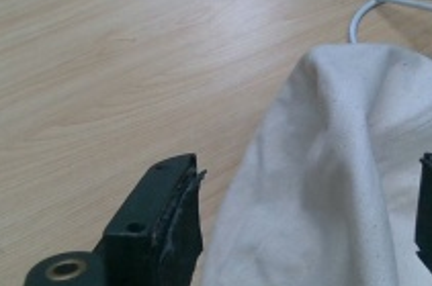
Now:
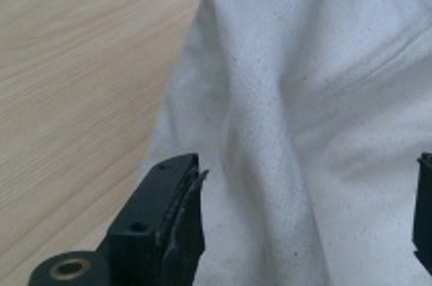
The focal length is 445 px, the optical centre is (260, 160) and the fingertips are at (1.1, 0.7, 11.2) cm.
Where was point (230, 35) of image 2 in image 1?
[330, 86]
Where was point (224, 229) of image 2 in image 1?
[299, 234]
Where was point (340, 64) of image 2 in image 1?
[397, 118]
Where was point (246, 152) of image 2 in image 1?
[340, 159]
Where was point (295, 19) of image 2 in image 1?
[373, 81]
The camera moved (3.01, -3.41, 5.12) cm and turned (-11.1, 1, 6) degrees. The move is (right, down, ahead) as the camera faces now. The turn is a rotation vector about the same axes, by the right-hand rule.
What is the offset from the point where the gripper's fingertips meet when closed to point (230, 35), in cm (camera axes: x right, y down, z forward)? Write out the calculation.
Match in image 1: (330, 86)
Lens distortion: small
With the camera's turn undone = (330, 86) rotated by (11.1, -1, -6) degrees = (312, -13)
Disparity in x = 312 - 230 = 82 px
Pixels from centre = 312 - 260 = 52 px
Depth = (focal length * move right - pixels from centre * move ahead) / disparity = (445 * 3.01 - 52 * 5.12) / 82 = (1339.45 - 266.24) / 82 = 1073.21 / 82 = 13.1 cm
Right of the camera = (x - centre x) * depth / focal length = (230 - 260) * 13.1 / 445 = -0.9 cm
Down from the camera = (y - centre y) * depth / focal length = (35 - 160) * 13.1 / 445 = -3.7 cm
From the fingertips = (right, down, depth) - fingertips = (-0.9, -3.7, 13.1) - (1.1, 0.7, 11.2) = (-2.0, -4.4, 1.9) cm
Between the fingers? no
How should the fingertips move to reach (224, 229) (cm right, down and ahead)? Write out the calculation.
Match in image 1: (299, 234)
Lens distortion: small
With the camera's turn undone = (299, 234) rotated by (11.1, -1, -6) degrees = (294, 143)
Disparity in y = 143 - 229 = -86 px
Pixels from centre = 143 - 160 = -17 px
Depth = (focal length * move down - pixels from centre * move ahead) / disparity = (445 * (-3.41) - (-17) * 5.12) / (-86) = (-1517.45 - (-87.04)) / (-86) = -1430.41 / (-86) = 16.6 cm
Right of the camera = (x - centre x) * depth / focal length = (224 - 260) * 16.6 / 445 = -1.3 cm
Down from the camera = (y - centre y) * depth / focal length = (229 - 160) * 16.6 / 445 = 2.6 cm
From the fingertips = (right, down, depth) - fingertips = (-1.3, 2.6, 16.6) - (1.1, 0.7, 11.2) = (-2.4, 1.9, 5.4) cm
Between the fingers? no
